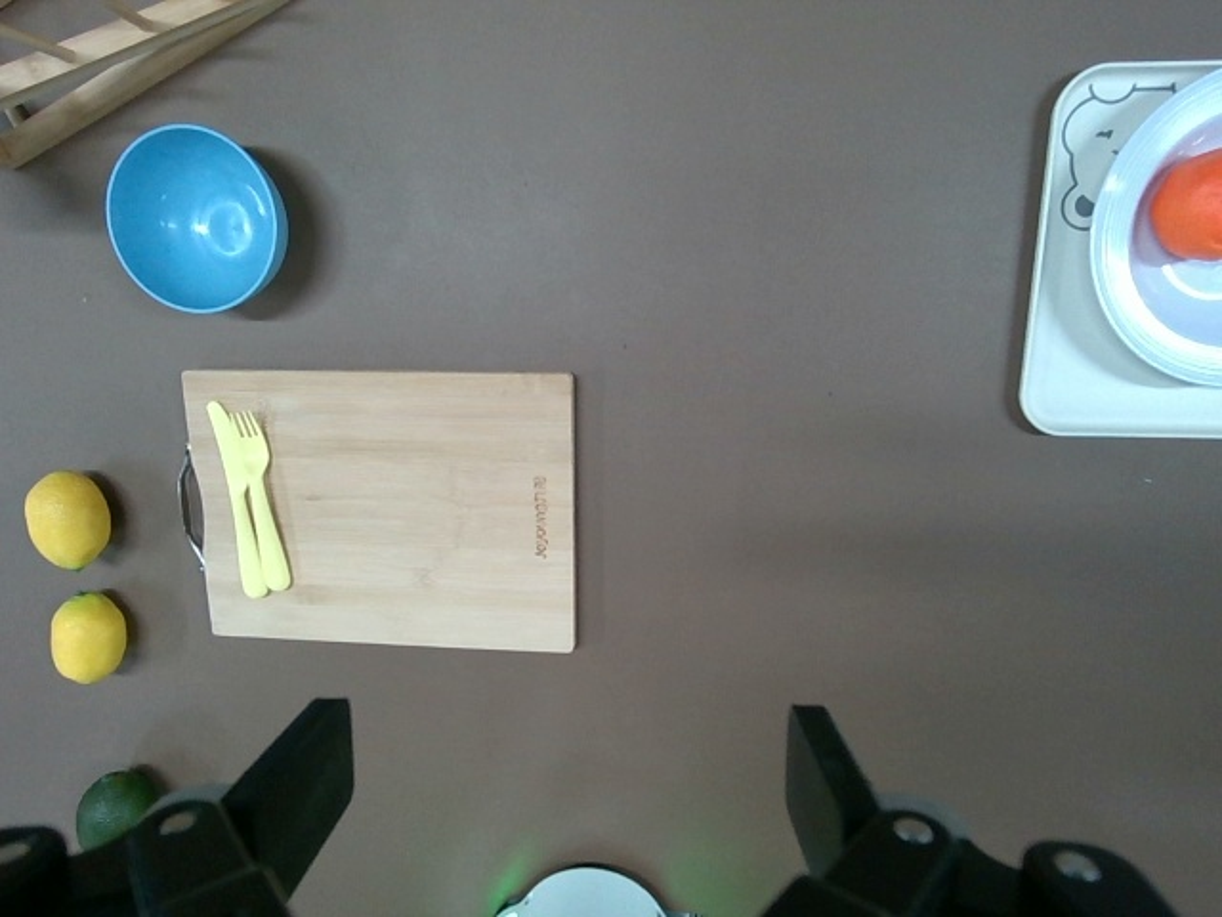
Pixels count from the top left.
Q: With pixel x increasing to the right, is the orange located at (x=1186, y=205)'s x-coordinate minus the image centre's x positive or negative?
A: positive
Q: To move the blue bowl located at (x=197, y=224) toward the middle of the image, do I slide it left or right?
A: right
